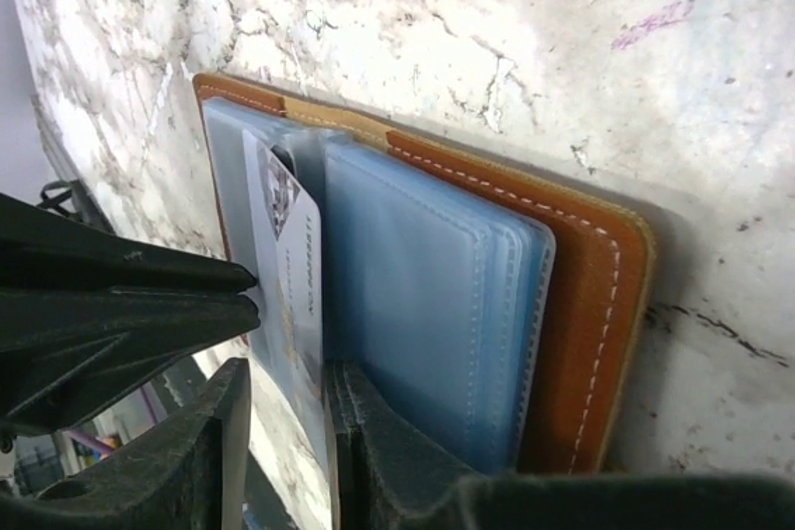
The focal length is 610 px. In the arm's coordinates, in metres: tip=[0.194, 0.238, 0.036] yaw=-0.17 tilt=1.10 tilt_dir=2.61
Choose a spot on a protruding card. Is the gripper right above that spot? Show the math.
Protruding card: at (296, 275)
Spot straight below the gripper: (318, 357)
Error right in the picture ≈ -0.010 m
Error up in the picture ≈ 0.019 m
Picture right, in the arm's axes = (cos(yaw), sin(yaw)) = (cos(-0.17), sin(-0.17)) = (0.986, -0.169)
Picture up, in the arm's axes = (-sin(yaw), cos(yaw)) = (0.169, 0.986)
Move = error right × picture right + error up × picture up = -0.010 × (0.986, -0.169) + 0.019 × (0.169, 0.986) = (-0.007, 0.020) m
Goal = tip + move = (0.194, 0.238) + (-0.007, 0.020) = (0.187, 0.258) m
Distance to move = √((-0.007)² + 0.020²) = 0.021 m
Lined up (within 0.02 m)? 0.021 ≥ 0.02, so no
